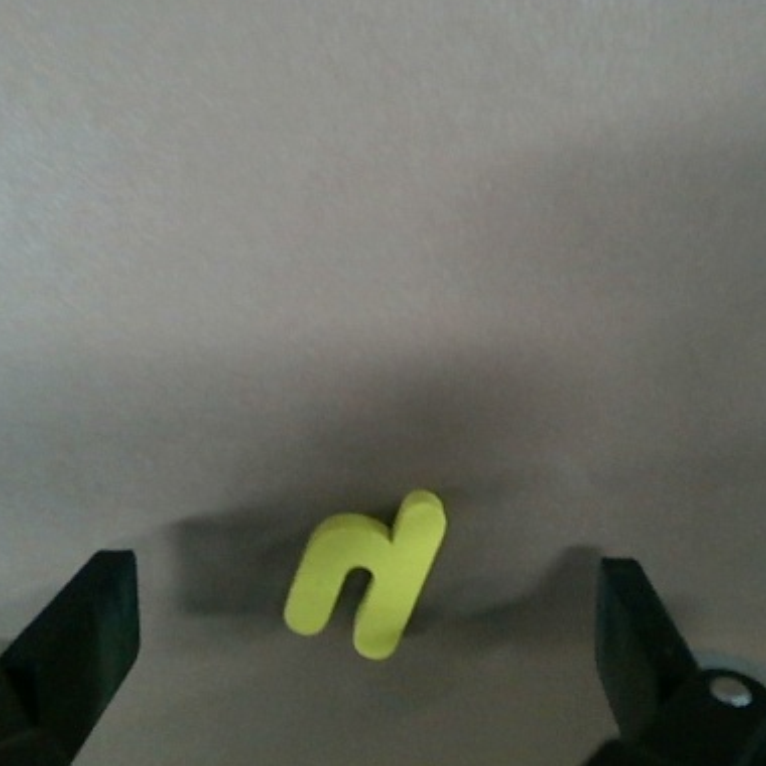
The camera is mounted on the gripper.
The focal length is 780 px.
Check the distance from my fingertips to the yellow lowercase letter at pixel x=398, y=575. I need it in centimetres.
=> 2
